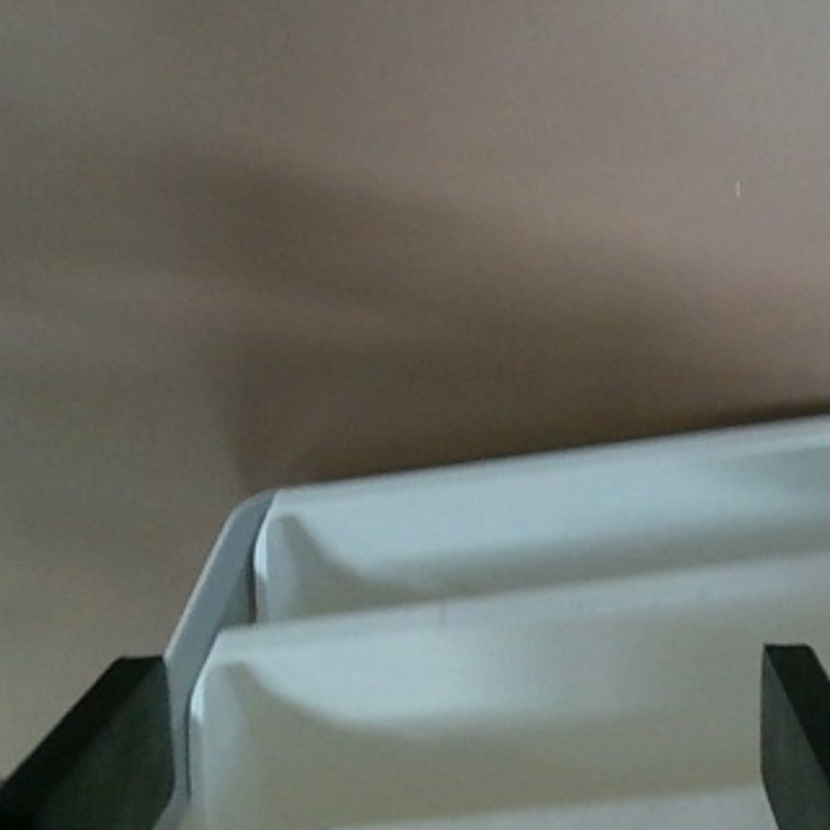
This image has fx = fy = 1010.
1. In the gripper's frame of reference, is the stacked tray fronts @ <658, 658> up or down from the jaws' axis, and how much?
Down by 5.0 centimetres
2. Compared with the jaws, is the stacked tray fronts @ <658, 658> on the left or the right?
Right
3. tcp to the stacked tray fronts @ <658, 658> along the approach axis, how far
Approximately 11.3 centimetres
